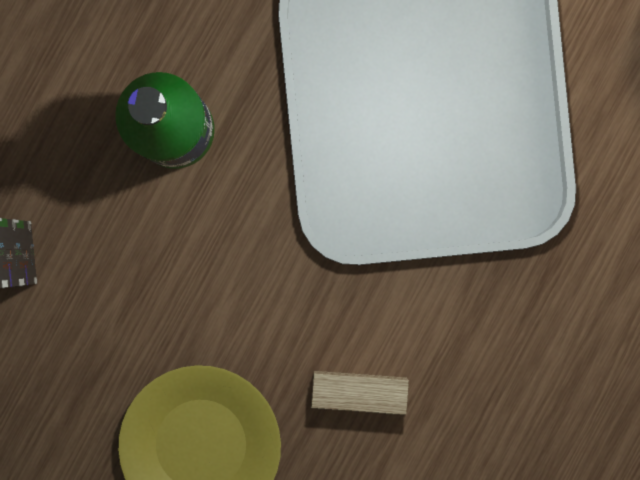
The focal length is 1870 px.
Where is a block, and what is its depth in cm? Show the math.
Position in the image: (360, 392)
Opposite edges: (313, 389), (407, 396)
Size in pixels = sqrt((407 - 313)^2 + (396 - 389)^2) = 94 px
Actual size ≈ 8.9 cm
Distance = focal length * actual size / size in pixels = 1870 * 8.9 / 94 = 177.1 cm
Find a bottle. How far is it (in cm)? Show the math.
Position in the image: (164, 120)
Opposite edges: (135, 151), (195, 91)
Size in pixels = sqrt((195 - 135)^2 + (151 - 91)^2) = 85 px
Actual size ≈ 7.4 cm
Distance = focal length * actual size / size in pixels = 1870 * 7.4 / 85 = 162.8 cm
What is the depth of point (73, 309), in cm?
181.6
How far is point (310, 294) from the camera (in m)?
1.816
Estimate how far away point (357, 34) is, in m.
1.814
